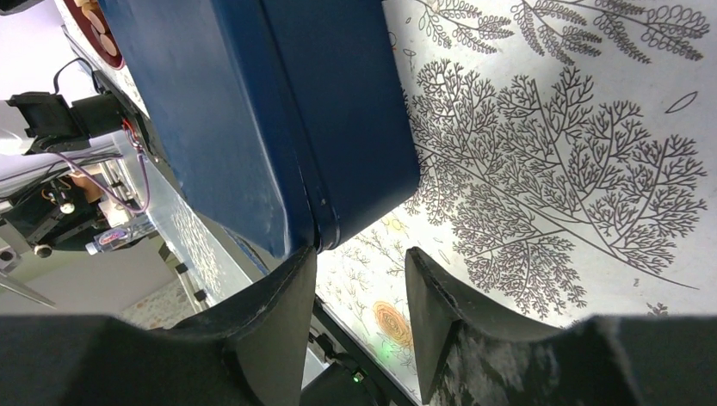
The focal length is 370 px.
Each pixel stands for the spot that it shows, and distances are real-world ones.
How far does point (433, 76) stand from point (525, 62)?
0.038 metres

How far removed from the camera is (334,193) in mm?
147

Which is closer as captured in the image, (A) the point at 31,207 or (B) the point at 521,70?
(B) the point at 521,70

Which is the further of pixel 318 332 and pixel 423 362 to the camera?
pixel 318 332

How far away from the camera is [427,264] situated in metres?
0.117

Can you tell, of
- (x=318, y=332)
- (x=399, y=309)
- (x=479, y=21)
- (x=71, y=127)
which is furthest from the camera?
(x=71, y=127)

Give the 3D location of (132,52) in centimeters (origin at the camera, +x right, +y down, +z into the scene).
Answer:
(-13.9, -9.3, 22.9)

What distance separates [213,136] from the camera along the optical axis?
0.166m

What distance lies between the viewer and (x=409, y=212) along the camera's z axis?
197 millimetres

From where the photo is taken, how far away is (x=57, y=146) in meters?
0.565

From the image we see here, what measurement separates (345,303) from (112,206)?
5.023 ft

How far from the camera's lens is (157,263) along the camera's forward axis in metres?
2.550

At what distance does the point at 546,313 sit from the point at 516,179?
0.062 m

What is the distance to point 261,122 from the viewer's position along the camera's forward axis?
0.129 meters

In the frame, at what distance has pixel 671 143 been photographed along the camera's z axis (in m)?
0.100

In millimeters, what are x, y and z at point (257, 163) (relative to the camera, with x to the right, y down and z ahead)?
(-37, -15, 138)

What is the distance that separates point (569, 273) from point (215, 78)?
154 millimetres

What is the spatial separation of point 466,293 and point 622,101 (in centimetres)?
7.1

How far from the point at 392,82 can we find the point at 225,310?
0.116 metres

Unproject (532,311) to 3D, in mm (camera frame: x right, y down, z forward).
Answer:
(77, 49, 163)

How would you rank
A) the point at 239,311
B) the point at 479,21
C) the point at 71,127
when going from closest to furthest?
1. the point at 239,311
2. the point at 479,21
3. the point at 71,127

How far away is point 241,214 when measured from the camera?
175mm
